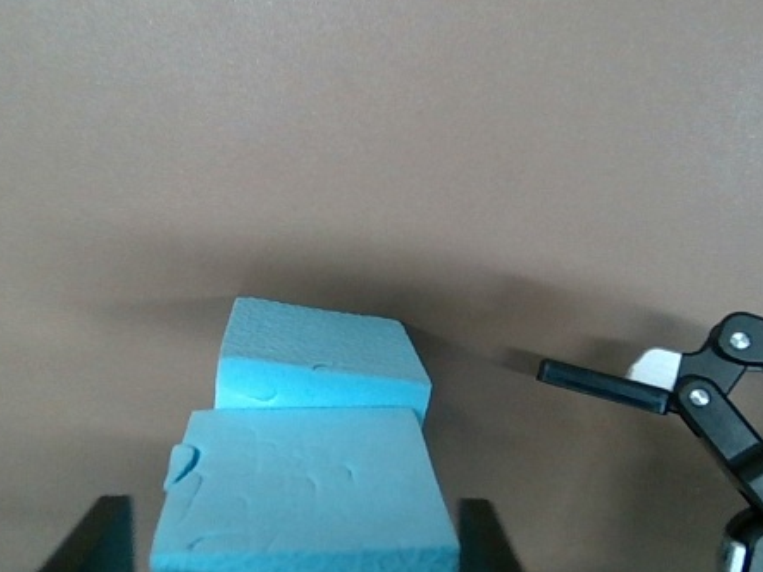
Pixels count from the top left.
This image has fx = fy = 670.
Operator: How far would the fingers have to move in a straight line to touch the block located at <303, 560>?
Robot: roughly 0.043 metres
